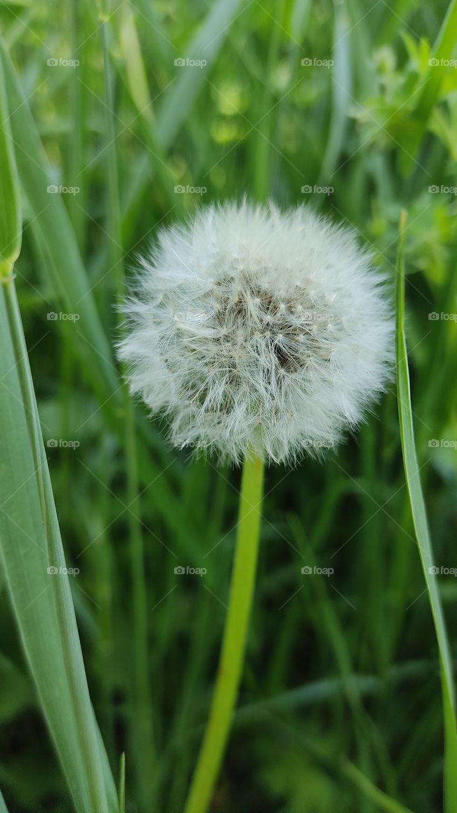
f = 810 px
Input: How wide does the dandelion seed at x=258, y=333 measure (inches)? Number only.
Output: 1.7
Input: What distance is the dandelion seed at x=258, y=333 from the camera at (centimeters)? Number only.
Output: 12.9
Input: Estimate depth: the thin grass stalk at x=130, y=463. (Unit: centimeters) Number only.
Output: 16.1
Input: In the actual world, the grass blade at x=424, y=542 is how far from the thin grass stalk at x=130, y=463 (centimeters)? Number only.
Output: 6.3
